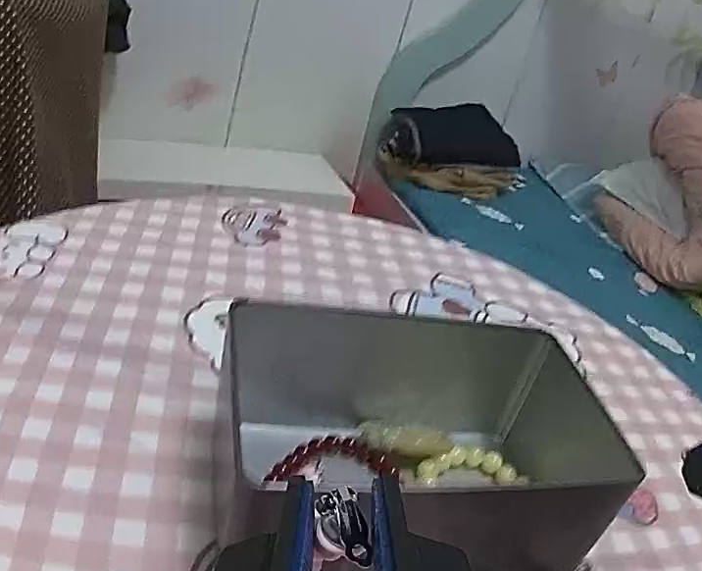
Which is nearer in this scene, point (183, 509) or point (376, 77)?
point (183, 509)

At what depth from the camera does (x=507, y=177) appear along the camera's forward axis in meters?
1.574

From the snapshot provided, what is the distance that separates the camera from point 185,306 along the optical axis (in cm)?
34.0

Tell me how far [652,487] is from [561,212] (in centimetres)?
144.0

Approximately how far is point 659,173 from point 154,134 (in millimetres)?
1357

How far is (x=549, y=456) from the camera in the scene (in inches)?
9.77

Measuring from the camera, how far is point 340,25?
1.512m

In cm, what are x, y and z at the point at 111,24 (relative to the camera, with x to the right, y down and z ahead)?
(-52.9, -59.4, 119.4)

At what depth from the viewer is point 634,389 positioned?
1.228 feet

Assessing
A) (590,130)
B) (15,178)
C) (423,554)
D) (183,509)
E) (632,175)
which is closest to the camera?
(423,554)

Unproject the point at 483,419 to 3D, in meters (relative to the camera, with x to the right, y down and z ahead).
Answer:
(0.065, 0.065, 0.287)

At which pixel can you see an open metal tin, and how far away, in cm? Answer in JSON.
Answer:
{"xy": [502, 534], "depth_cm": 18.7}

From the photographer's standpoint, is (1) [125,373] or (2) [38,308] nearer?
(1) [125,373]

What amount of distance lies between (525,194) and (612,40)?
0.638 m

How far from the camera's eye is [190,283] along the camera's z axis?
1.188ft

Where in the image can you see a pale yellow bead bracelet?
(468, 465)

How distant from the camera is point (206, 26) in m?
1.420

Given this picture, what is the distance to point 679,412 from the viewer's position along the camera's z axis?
0.362m

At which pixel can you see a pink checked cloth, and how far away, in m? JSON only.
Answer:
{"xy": [2, 431], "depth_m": 0.225}

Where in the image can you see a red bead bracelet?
(314,451)

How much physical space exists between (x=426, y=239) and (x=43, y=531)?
377 millimetres
